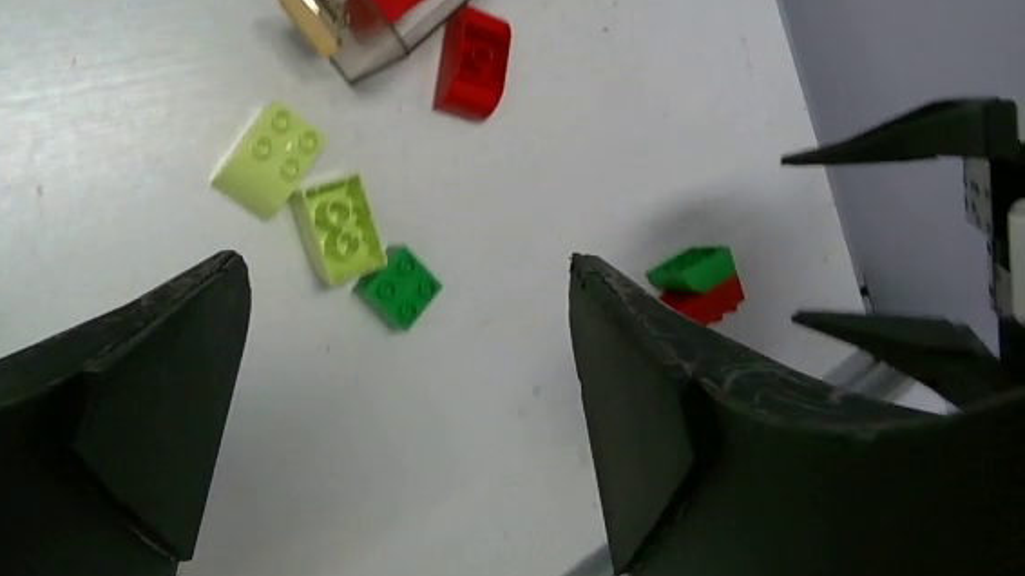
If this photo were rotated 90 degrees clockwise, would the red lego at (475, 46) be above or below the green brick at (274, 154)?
below
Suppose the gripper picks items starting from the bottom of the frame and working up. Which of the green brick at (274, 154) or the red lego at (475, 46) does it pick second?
the red lego
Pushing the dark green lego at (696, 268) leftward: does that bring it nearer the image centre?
yes
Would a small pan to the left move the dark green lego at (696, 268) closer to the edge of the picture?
yes
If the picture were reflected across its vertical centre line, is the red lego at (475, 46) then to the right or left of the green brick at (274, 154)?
left
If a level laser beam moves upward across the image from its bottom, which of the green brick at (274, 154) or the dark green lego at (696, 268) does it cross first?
the dark green lego
